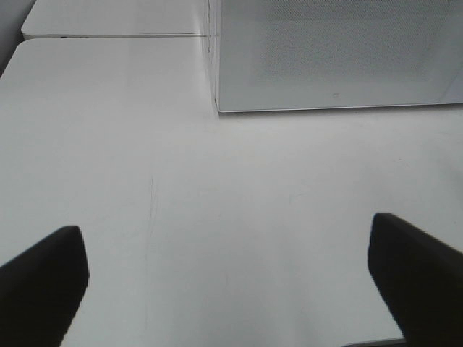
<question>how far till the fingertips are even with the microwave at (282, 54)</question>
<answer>14.9 inches</answer>
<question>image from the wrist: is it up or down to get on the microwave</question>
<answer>Up</answer>
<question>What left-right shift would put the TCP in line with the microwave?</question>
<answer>Right: 2.9 inches</answer>
